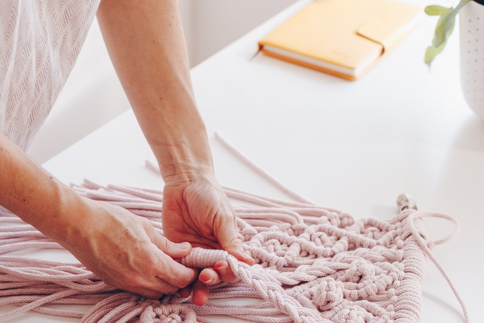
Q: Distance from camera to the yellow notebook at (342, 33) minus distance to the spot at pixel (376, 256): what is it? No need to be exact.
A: Behind the spot at pixel (376, 256), at a greater camera distance, sits the yellow notebook at (342, 33), by 0.5 m.
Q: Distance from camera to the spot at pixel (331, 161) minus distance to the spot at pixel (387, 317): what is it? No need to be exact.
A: Behind the spot at pixel (387, 317), at a greater camera distance, sits the spot at pixel (331, 161), by 0.3 m.
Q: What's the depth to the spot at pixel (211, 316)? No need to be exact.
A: Relative to the camera, the spot at pixel (211, 316) sits at a depth of 1.4 m.
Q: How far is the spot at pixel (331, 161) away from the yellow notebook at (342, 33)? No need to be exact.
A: A string stretched from the spot at pixel (331, 161) to the yellow notebook at (342, 33) would measure 0.3 m.
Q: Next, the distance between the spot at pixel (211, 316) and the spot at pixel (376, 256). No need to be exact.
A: A string stretched from the spot at pixel (211, 316) to the spot at pixel (376, 256) would measure 0.2 m.
